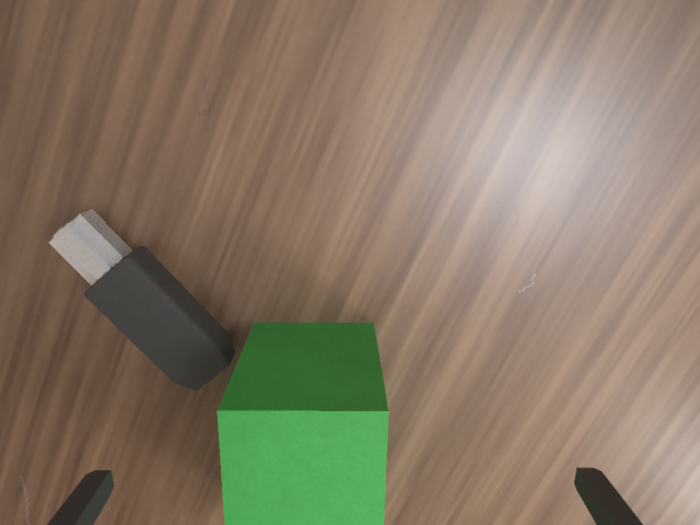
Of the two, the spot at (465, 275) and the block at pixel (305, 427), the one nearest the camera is the block at pixel (305, 427).
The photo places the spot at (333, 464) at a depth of 10.5 centimeters.
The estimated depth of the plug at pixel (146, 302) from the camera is 12.9 centimeters.
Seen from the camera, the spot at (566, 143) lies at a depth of 13.2 centimeters.
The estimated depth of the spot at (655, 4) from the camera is 12.3 centimeters.
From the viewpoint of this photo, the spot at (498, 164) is 13.3 centimeters away.
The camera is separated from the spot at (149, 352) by 13.3 centimeters.
